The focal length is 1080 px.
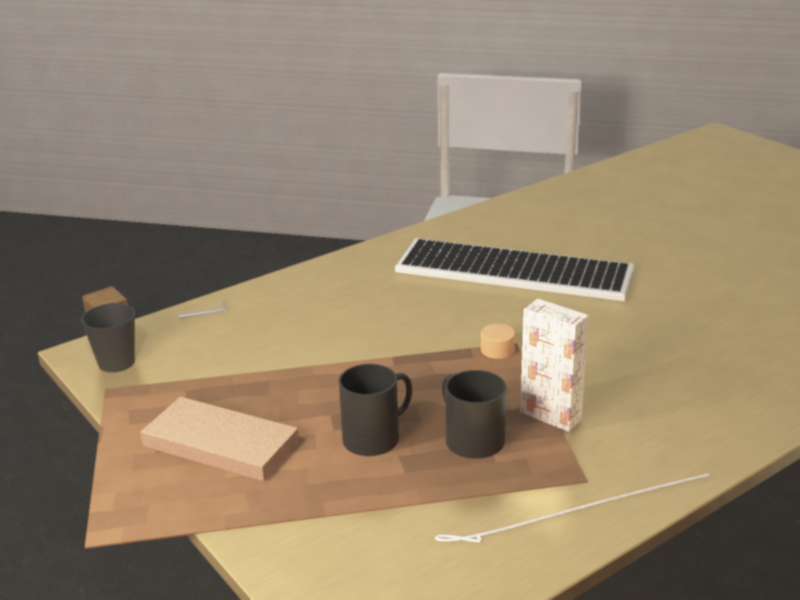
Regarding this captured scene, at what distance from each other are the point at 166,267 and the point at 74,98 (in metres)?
0.779

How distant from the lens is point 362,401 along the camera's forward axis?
1511 mm

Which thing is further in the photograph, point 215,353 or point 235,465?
point 215,353

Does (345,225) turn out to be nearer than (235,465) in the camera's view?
No

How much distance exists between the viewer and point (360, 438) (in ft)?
5.065

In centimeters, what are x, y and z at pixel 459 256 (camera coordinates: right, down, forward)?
(11.5, -8.4, 207.8)

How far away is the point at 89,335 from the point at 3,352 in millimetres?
1926

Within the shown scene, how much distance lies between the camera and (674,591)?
8.162ft

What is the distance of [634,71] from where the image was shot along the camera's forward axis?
11.833 feet

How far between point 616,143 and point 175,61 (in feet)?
5.363

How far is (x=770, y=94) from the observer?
3539mm

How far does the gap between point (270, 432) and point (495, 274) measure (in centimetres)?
62.1

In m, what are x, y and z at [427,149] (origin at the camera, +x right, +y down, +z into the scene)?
(0.100, -0.547, 3.916)

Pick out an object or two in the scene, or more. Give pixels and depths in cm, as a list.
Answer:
- cylinder (497,341): 176.2 cm

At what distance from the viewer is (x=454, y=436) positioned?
1543mm

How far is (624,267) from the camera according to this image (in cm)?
202.3

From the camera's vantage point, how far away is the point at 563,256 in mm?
2066

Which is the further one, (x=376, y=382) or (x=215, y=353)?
(x=215, y=353)
